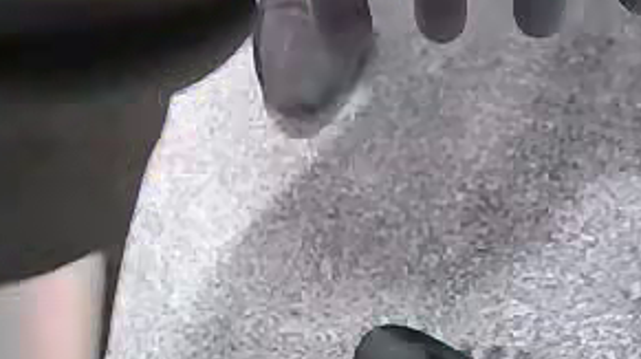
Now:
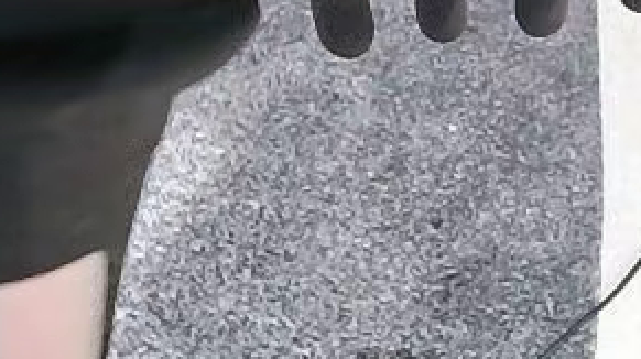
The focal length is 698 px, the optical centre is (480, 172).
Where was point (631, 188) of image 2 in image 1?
out of view
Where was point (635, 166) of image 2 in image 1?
out of view
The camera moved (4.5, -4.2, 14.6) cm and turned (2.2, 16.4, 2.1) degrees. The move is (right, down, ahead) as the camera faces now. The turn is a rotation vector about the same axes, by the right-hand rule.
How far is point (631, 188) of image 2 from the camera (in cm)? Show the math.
Match in image 1: out of view, so can't triangulate
Depth ≈ 65.6 cm
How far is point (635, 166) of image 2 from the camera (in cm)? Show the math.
Match in image 1: out of view, so can't triangulate
Depth ≈ 66.7 cm
